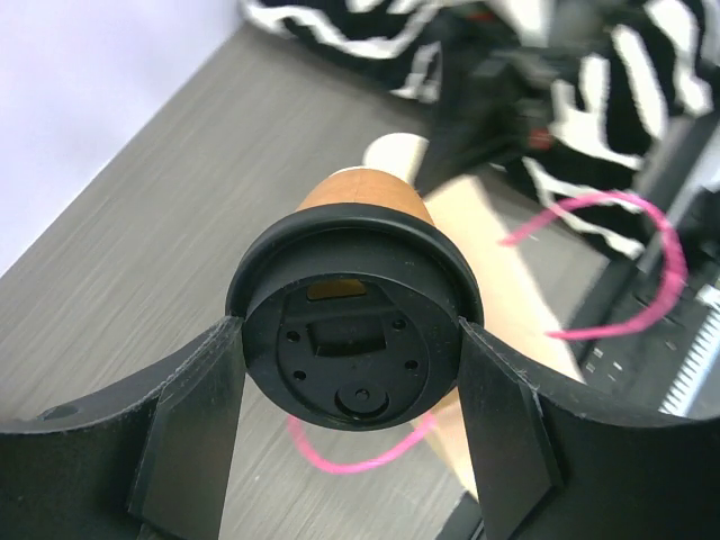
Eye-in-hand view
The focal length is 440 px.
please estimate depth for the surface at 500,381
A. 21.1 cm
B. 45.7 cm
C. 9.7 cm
C. 9.7 cm
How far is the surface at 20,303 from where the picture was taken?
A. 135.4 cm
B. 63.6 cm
B. 63.6 cm
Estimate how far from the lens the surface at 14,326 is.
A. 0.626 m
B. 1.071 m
A. 0.626 m
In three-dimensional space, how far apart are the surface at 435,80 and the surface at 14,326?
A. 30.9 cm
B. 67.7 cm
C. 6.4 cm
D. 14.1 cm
B. 67.7 cm
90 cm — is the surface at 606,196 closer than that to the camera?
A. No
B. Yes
B. Yes
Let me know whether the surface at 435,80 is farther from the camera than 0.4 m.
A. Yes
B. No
B. No
